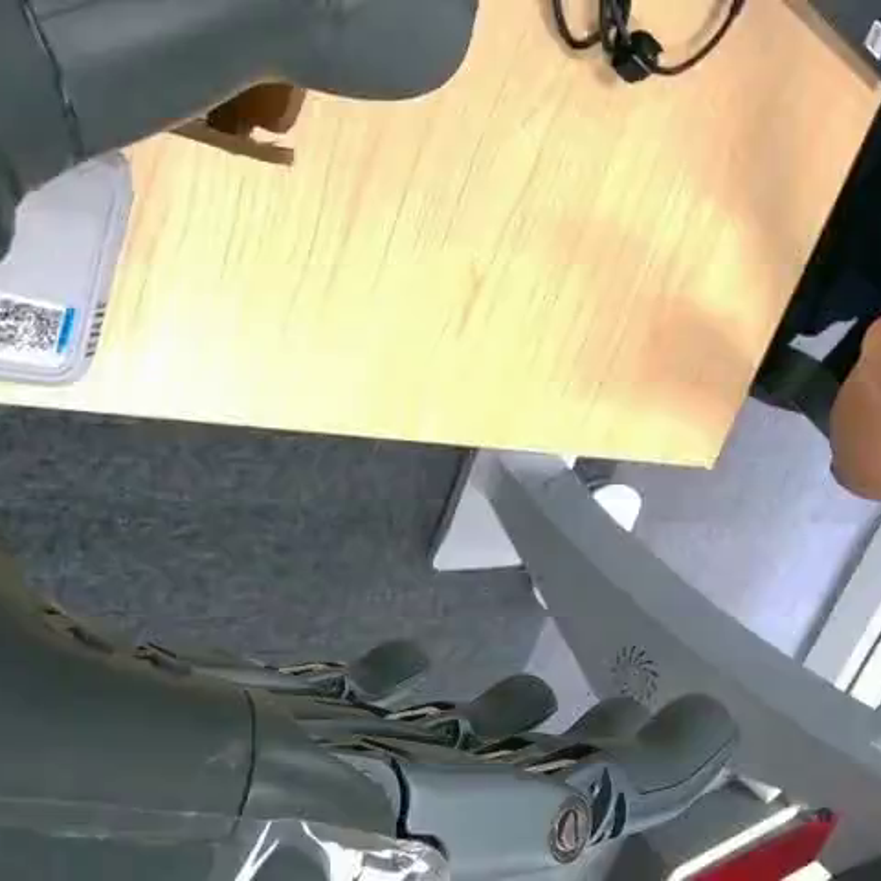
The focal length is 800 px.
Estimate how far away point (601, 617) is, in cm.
132.9
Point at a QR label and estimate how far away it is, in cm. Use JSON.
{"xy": [26, 338], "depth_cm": 26.8}
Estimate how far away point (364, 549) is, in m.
1.482
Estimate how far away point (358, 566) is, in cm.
149.2
